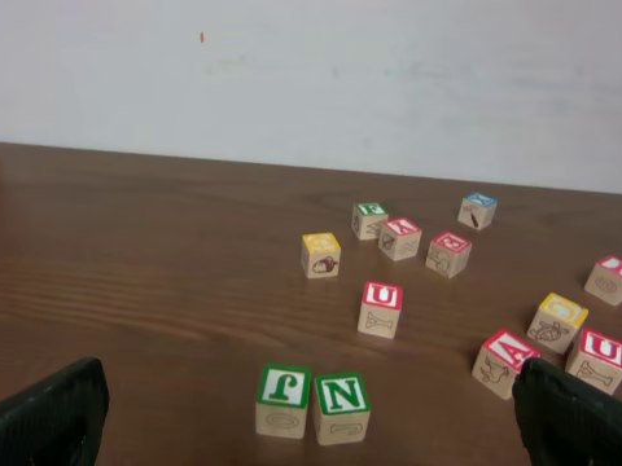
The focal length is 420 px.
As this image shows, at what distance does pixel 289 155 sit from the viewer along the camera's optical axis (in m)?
0.618

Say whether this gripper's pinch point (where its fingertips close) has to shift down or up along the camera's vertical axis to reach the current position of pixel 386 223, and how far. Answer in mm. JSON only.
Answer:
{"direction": "up", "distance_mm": 44}

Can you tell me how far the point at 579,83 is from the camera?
53.6cm

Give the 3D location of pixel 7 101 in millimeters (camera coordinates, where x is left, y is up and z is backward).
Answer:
(446, 193, -606)

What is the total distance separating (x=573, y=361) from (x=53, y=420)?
0.332m

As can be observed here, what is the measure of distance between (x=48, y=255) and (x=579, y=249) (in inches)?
22.07

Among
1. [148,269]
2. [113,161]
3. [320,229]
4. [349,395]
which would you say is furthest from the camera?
[113,161]

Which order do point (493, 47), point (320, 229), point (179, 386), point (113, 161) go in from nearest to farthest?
point (179, 386) → point (320, 229) → point (493, 47) → point (113, 161)

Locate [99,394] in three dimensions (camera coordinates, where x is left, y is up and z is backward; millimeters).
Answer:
(48, -37, -95)

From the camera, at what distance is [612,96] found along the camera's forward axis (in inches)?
21.32

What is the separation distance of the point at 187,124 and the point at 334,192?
9.37 inches

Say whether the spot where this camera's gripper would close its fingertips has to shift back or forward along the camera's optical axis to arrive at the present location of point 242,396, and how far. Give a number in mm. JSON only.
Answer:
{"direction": "forward", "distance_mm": 189}

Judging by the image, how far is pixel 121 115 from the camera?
0.605 metres

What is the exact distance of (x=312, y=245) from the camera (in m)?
0.391

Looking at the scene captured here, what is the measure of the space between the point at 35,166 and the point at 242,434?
51.4 centimetres

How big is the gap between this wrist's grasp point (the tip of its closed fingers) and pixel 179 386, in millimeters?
223

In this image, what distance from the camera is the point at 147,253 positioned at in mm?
418

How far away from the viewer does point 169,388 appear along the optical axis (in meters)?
0.285

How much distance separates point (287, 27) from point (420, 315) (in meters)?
0.389

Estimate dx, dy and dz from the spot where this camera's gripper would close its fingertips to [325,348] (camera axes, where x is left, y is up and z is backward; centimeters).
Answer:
(-1.3, -5.5, -22.9)

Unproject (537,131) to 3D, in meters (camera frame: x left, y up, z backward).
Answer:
(-0.308, 0.138, -0.572)

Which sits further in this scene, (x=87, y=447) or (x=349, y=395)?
(x=349, y=395)

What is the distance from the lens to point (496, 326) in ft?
1.168

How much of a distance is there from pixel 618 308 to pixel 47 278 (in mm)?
521

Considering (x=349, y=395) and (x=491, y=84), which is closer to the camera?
(x=349, y=395)

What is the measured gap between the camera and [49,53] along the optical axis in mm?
565

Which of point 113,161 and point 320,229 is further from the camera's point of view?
point 113,161
